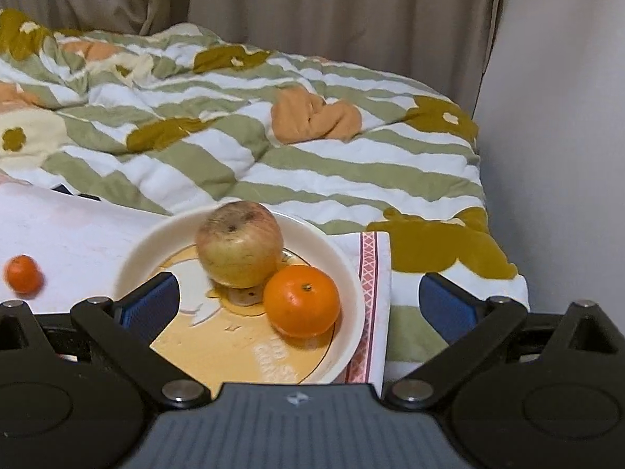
<question>How much jaw opening does the apple at pixel column 239, row 243 require? I need it in centimeters.</question>
<answer>6.8</answer>
<question>Jaw opening for the orange at pixel column 300, row 298? I need it in centimeters.</question>
<answer>5.5</answer>
<question>The orange at pixel column 300, row 298 — depth? I need it in centimeters.</question>
<answer>27.3</answer>
<question>distance the apple at pixel column 239, row 243 and the orange at pixel column 300, row 298
I need it in centimeters.</question>
<answer>6.0</answer>
